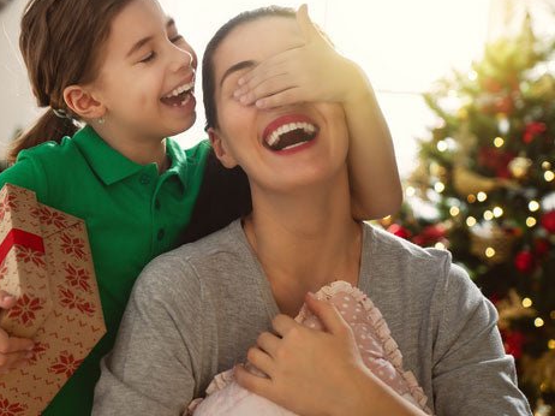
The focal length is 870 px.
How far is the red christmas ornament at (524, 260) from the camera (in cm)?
280.9
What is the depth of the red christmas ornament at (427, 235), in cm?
305.3
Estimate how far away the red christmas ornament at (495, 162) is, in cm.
291.8
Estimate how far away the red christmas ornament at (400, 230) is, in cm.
312.9
